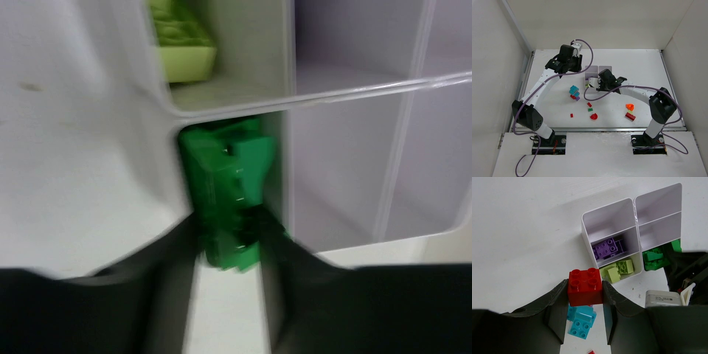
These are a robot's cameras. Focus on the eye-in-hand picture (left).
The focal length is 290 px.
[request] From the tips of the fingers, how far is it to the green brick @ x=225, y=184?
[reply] About 3.2 centimetres.
